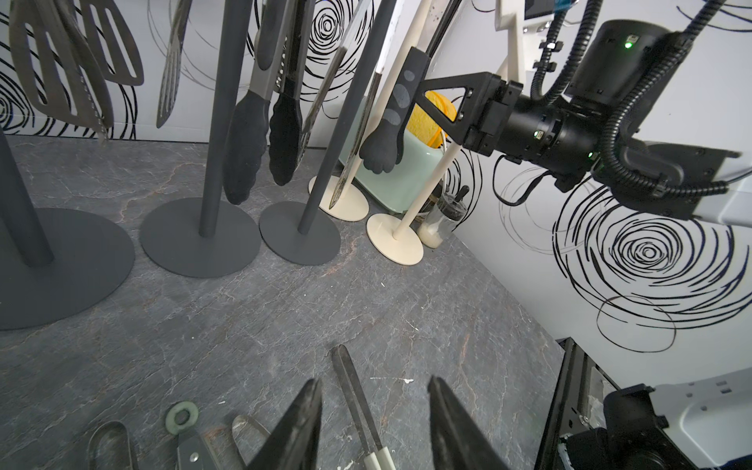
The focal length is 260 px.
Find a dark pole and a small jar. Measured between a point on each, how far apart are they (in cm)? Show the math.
Dark pole: pixel (236, 20), depth ≈ 21.3 cm
Small jar: pixel (447, 212), depth ≈ 56.2 cm
Difference in the image plane ≈ 29.4 cm
Depth difference = 56.2 - 21.3 = 34.9 cm
Distance = √(difference in the image plane² + depth difference²) = √(29.4² + 34.9²) = 45.6 cm
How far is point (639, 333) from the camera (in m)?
0.552
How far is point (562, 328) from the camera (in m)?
0.642
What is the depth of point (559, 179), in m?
0.295
